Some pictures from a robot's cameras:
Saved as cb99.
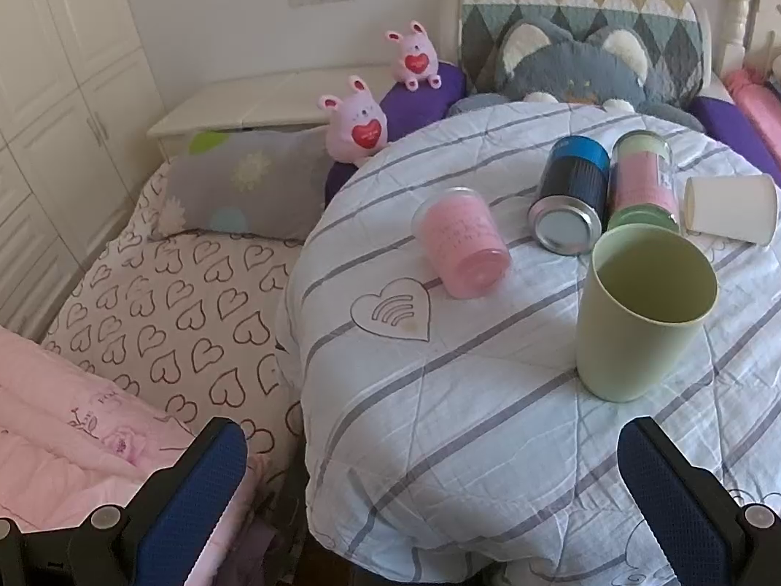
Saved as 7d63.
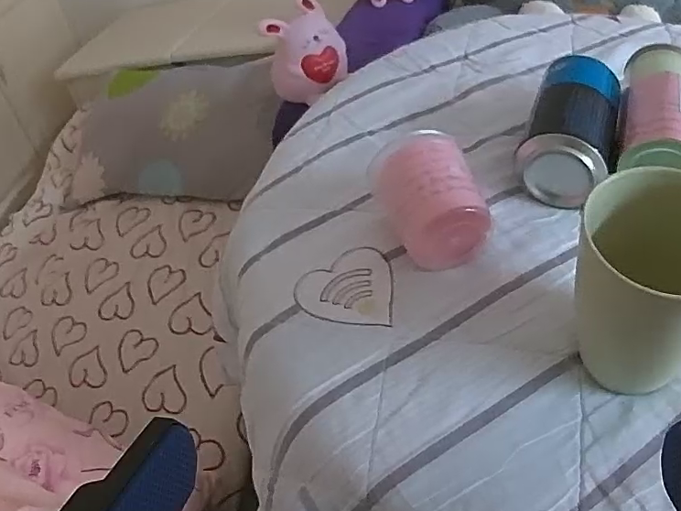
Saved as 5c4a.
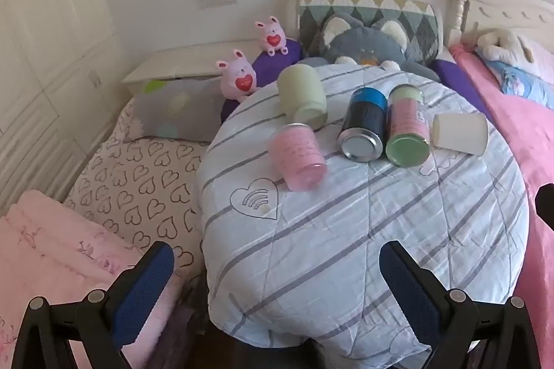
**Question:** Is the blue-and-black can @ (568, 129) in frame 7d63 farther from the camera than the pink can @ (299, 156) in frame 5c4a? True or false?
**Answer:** True.

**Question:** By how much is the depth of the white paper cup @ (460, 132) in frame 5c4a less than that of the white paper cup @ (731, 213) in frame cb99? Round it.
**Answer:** 5 cm.

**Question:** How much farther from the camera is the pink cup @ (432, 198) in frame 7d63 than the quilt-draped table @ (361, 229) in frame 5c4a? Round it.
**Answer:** 5 cm.

